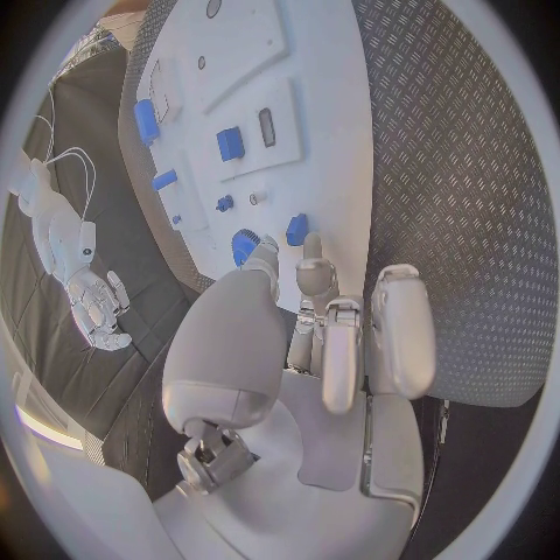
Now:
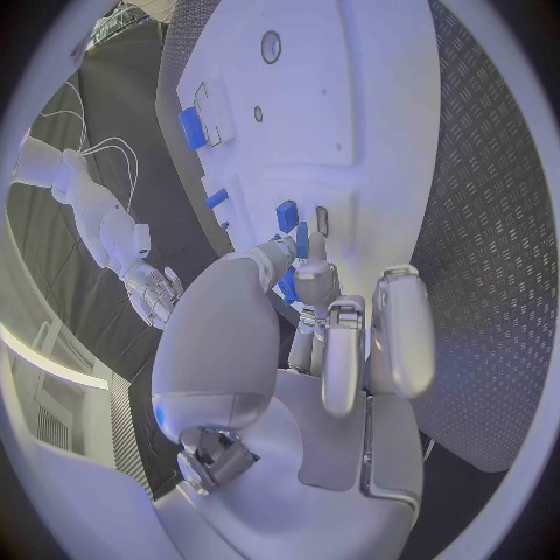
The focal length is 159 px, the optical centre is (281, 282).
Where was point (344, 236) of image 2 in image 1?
[292, 127]
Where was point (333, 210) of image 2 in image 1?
[274, 106]
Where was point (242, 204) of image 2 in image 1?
[190, 181]
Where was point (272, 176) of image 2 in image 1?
[215, 122]
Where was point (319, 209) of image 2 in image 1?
[260, 115]
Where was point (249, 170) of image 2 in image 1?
[195, 133]
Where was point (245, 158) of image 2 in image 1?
[191, 120]
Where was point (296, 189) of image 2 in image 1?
[238, 114]
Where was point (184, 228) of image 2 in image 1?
[147, 264]
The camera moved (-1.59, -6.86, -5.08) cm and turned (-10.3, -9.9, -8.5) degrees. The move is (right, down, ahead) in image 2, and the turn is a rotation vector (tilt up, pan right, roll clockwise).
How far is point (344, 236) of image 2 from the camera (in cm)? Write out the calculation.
Match in image 1: (292, 127)
Lens distortion: too large to triangulate
Depth ~ 12.2 cm
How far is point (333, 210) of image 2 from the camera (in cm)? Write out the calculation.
Match in image 1: (274, 106)
Lens distortion: too large to triangulate
Depth ~ 11.7 cm
